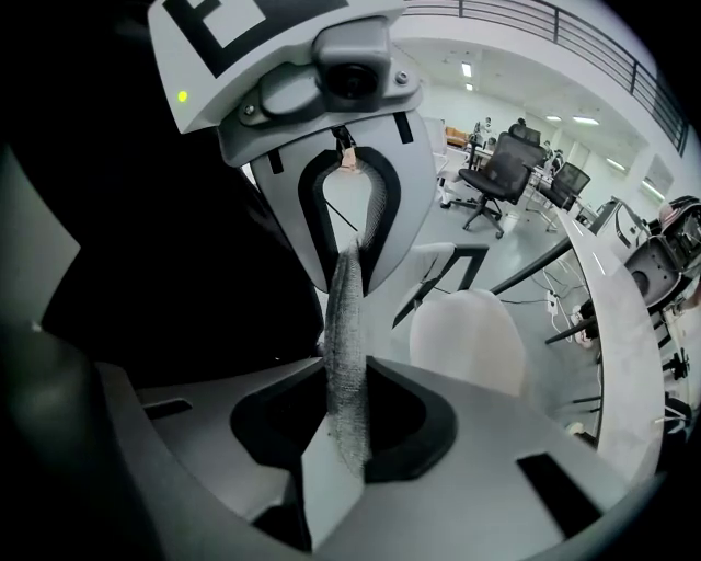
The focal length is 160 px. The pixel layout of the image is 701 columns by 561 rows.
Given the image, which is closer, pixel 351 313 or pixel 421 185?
pixel 421 185

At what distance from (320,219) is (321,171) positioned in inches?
1.07

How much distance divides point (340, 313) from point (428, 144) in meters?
0.110

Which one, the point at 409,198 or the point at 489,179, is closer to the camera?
the point at 409,198

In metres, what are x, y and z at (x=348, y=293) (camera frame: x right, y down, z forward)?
(0.000, 0.010, 0.108)

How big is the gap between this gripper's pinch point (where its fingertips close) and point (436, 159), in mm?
1897

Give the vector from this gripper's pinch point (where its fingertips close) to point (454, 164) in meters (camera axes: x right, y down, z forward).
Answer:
(1.047, -1.173, 1.183)

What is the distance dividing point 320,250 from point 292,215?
26 millimetres

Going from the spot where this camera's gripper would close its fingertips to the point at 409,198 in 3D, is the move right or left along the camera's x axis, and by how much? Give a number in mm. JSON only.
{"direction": "right", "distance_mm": 40}

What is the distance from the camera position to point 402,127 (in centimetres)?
6.5

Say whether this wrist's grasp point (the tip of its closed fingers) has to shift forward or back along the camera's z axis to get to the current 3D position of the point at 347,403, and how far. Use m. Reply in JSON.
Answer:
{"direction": "back", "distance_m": 0.030}

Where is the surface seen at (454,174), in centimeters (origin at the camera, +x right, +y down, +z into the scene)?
(102.2, -100.4, 130.0)

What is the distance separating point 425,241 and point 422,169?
141.1cm

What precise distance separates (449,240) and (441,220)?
0.967 feet

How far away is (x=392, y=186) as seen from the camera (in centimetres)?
8.0

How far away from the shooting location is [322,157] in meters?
0.074

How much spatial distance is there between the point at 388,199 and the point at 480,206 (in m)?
1.939

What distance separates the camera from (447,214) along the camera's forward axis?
5.061 ft

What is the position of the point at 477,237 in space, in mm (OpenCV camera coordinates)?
(1216, -387, 1322)

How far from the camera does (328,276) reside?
114 millimetres

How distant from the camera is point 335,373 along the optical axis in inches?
3.41

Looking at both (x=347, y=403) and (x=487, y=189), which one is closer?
(x=347, y=403)

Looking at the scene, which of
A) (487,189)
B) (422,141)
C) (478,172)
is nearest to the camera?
(422,141)

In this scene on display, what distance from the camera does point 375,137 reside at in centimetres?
6.7

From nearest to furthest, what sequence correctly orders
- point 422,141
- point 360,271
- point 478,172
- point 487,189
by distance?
1. point 422,141
2. point 360,271
3. point 487,189
4. point 478,172

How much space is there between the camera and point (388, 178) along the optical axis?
7.8 cm

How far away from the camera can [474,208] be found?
57.57 inches
